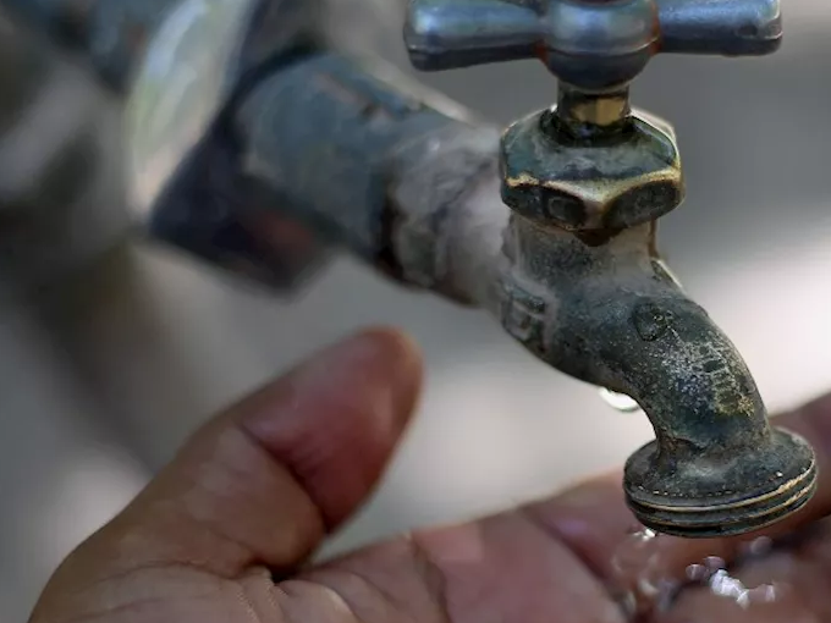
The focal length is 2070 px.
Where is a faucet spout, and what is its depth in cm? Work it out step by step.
Pixel: (659, 373)
Opposite edges: (517, 216), (774, 520)
Apparent span = √((774 − 517)² + (520 − 216)²) = 398 px
True span ≈ 6.2 cm
Depth = focal length × true span / apparent span = 2070 × 6.2 / 398 = 32.2 cm
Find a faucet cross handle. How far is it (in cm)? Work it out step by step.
Pixel: (594, 26)
Opposite edges: (407, 36), (779, 16)
Apparent span = √((779 − 407)² + (36 − 16)²) = 373 px
True span ≈ 5.6 cm
Depth = focal length × true span / apparent span = 2070 × 5.6 / 373 = 31.1 cm
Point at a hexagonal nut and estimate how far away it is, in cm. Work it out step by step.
Pixel: (592, 175)
Opposite edges: (504, 172), (682, 177)
Apparent span = √((682 − 504)² + (177 − 172)²) = 178 px
True span ≈ 2.8 cm
Depth = focal length × true span / apparent span = 2070 × 2.8 / 178 = 32.6 cm
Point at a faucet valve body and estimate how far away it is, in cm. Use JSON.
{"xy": [611, 231], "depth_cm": 32.7}
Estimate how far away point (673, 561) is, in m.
0.431
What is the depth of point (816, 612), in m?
0.428
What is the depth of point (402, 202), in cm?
36.5
